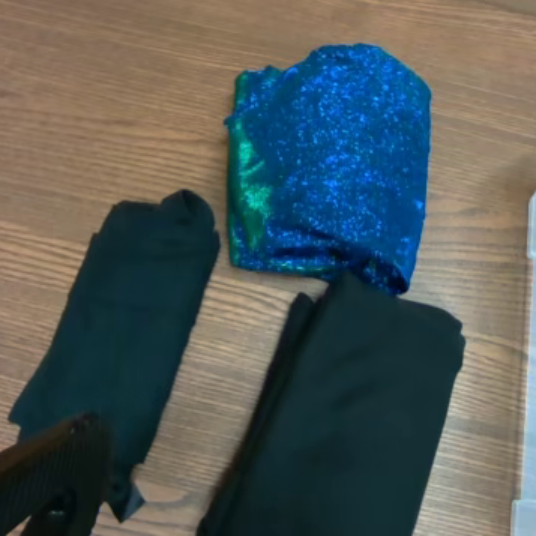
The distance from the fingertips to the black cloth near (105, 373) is 11.9 in.
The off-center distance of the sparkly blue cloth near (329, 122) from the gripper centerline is 0.4 in to the left.
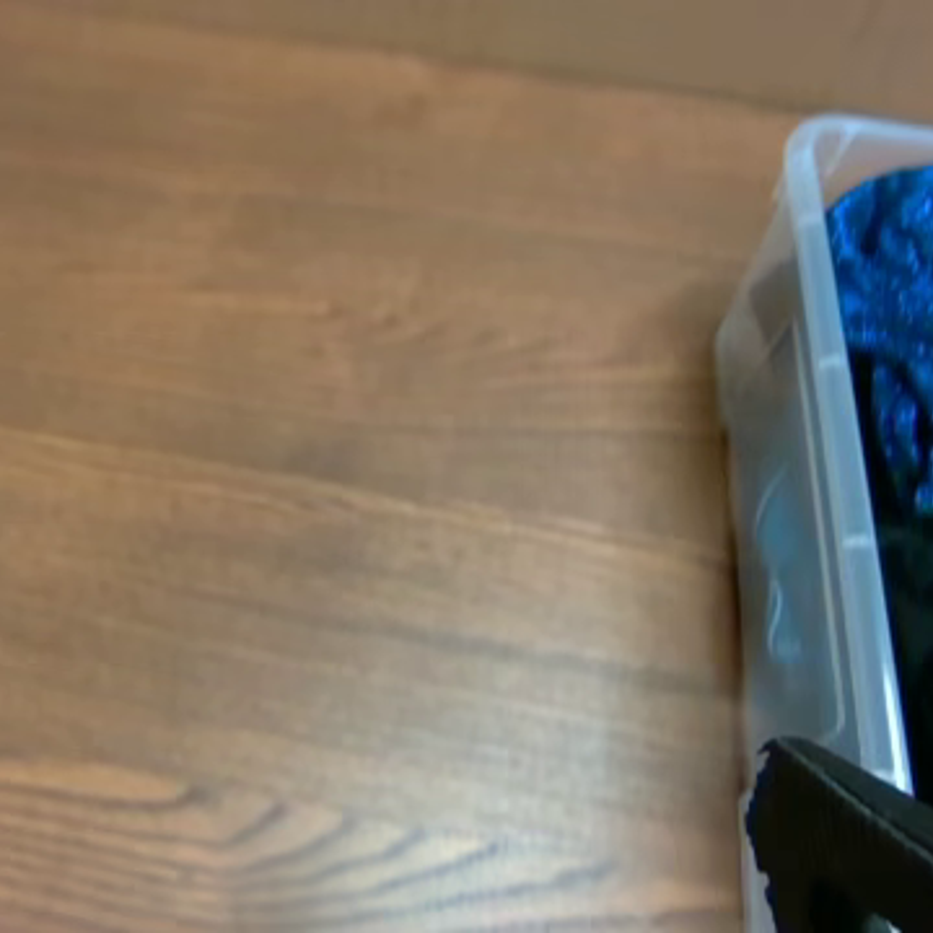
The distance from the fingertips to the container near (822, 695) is 11.0 in.
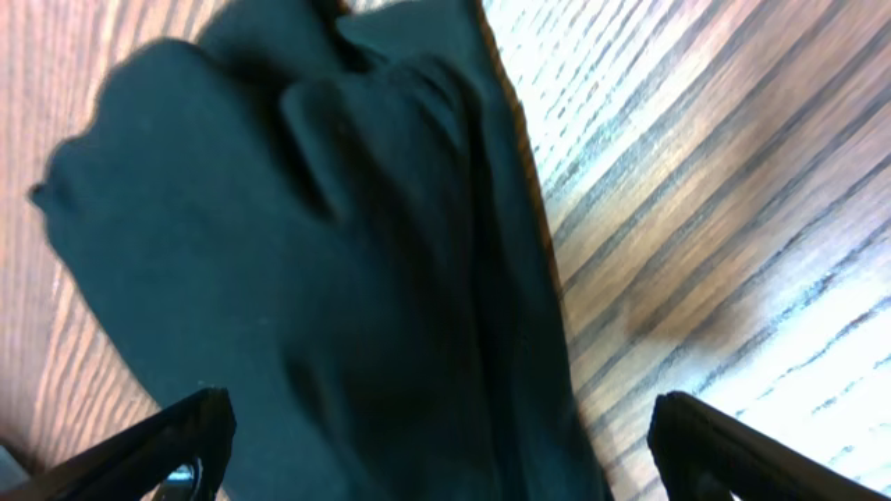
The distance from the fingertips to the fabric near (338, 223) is 1.9 in.
